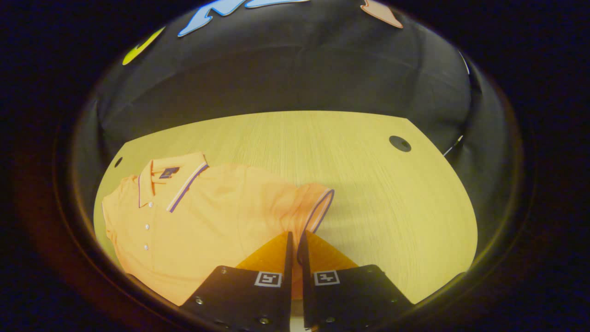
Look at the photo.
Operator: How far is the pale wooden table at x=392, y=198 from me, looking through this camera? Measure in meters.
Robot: 0.151 meters
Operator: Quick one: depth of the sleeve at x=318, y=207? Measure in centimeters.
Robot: 13.8 centimeters
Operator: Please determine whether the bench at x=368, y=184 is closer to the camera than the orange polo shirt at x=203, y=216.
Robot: no
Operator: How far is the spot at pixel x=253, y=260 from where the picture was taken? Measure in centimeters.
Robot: 8.3 centimeters
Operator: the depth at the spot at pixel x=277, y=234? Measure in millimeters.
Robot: 133 millimeters
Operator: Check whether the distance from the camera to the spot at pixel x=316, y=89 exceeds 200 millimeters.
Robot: yes
